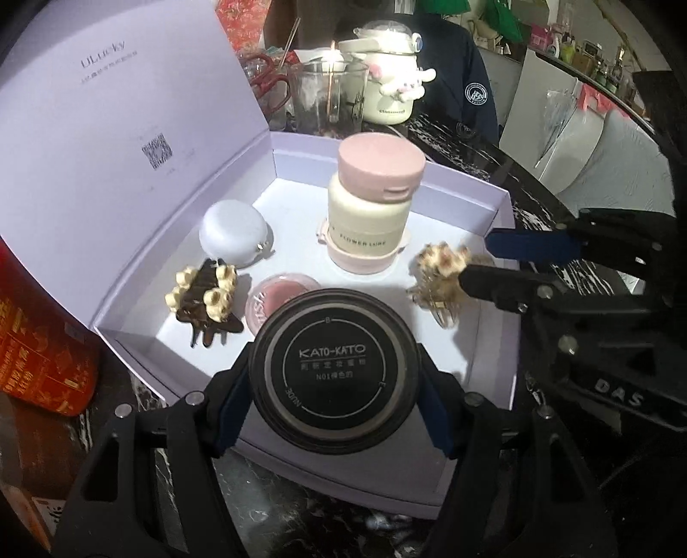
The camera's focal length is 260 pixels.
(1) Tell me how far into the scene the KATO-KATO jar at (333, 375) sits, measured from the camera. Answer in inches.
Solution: 3.6 in.
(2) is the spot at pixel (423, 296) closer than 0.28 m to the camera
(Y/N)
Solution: Y.
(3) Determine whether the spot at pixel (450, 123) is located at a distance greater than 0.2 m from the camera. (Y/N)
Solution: Y.
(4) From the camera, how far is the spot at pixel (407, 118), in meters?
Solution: 0.346 m.
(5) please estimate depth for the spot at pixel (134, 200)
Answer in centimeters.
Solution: 12.5 cm.
